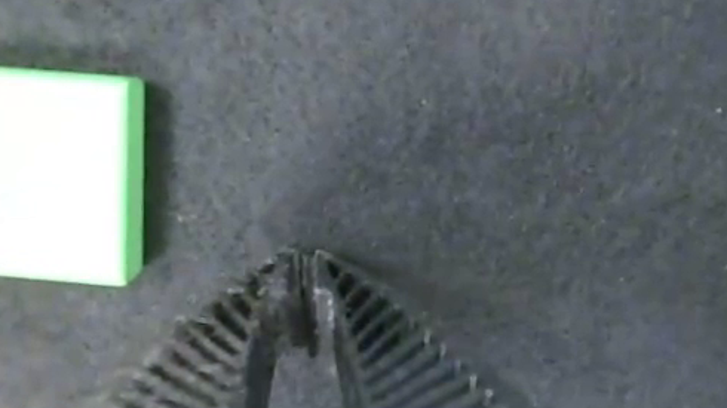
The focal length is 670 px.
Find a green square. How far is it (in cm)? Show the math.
Location: (31, 175)
Opposite edges: (27, 278), (31, 69)
Apparent size = √((31 − 27)² + (278 − 69)²) = 209 px
Real size ≈ 3.6 cm
Depth = focal length × real size ÷ apparent size = 670 × 3.6 ÷ 209 = 11.5 cm
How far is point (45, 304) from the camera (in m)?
0.13
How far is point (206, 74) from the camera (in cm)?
11.9
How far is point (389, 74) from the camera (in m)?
0.12
